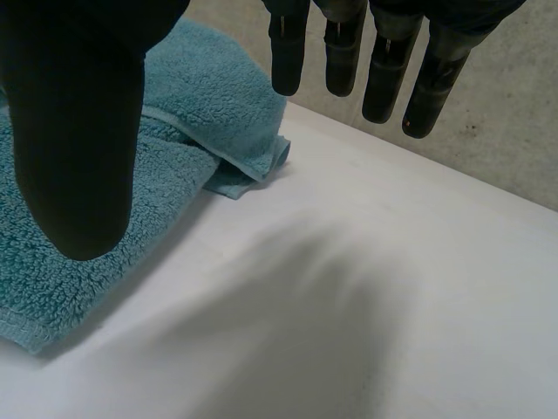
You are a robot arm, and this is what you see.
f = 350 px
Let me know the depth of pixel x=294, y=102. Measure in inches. 29.7 in
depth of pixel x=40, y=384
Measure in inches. 4.7 in
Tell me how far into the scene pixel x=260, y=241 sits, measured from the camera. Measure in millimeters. 225 mm
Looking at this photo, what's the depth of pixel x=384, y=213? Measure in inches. 12.7 in
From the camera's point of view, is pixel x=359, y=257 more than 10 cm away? yes
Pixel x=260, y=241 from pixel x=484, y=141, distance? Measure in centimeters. 52.1 cm
